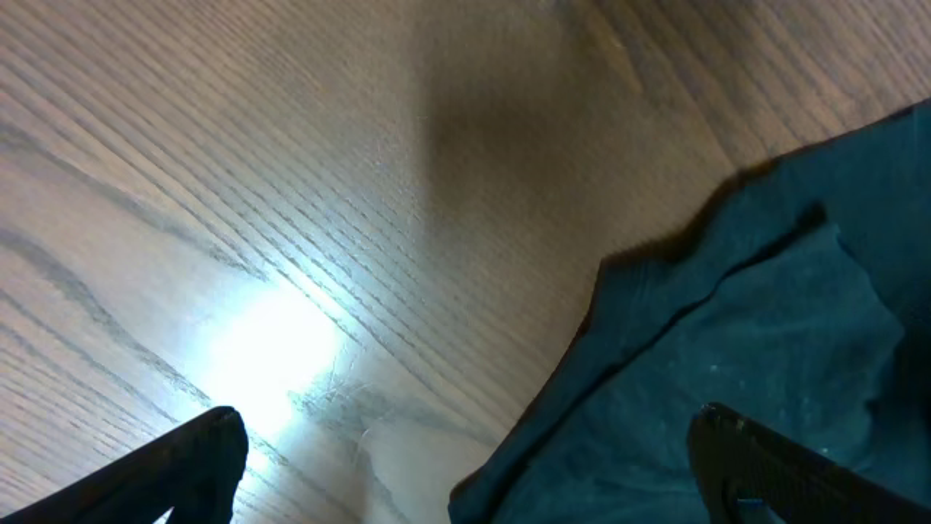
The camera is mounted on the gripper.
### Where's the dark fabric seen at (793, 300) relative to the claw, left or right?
From what I can see, right.

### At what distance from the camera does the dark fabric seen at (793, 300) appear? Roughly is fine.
Somewhere near 10 inches.

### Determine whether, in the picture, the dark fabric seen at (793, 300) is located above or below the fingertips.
In the picture, the dark fabric seen at (793, 300) is above the fingertips.

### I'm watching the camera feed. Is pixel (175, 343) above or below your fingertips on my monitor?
Pixel (175, 343) appears above the fingertips in the picture.

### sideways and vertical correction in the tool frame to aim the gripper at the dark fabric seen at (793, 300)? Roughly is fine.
The gripper should go 7 inches right and 2 inches down.

